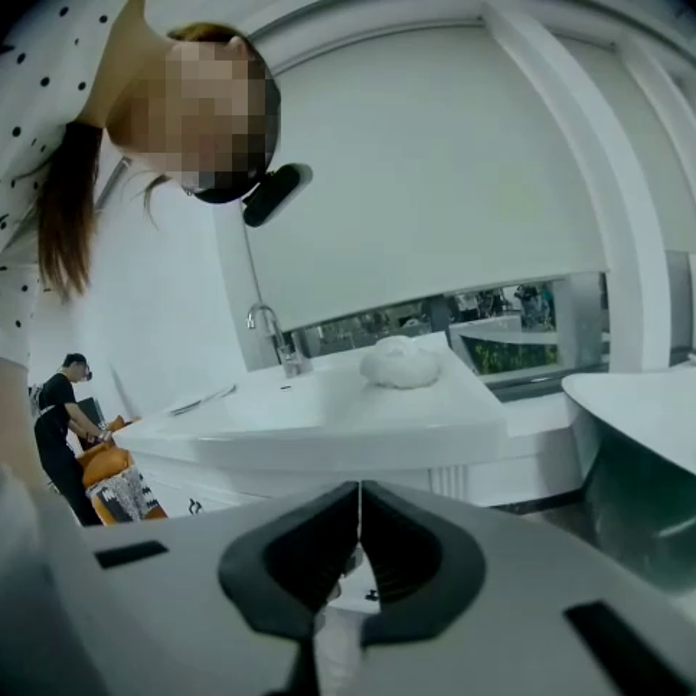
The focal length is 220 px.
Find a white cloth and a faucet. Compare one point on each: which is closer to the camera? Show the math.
White cloth: pixel (401, 360), depth ≈ 39.7 cm
Faucet: pixel (290, 360), depth ≈ 70.0 cm
Compare the depths: 39.7 < 70.0
Closer: white cloth
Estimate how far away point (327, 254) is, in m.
0.81
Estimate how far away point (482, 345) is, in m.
1.36
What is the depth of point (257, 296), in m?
0.93
